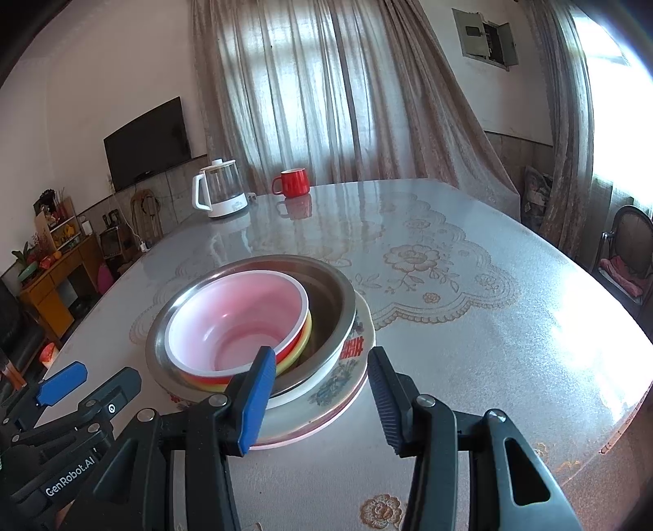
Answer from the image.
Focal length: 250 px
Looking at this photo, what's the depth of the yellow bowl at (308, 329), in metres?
Approximately 0.17 metres.
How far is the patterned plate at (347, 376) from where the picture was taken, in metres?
About 0.17 metres.
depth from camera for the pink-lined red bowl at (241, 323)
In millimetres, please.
Estimated at 217 millimetres.
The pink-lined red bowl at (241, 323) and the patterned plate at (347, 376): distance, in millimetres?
About 107 millimetres apart.
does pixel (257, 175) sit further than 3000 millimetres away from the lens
No
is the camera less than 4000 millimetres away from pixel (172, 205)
Yes
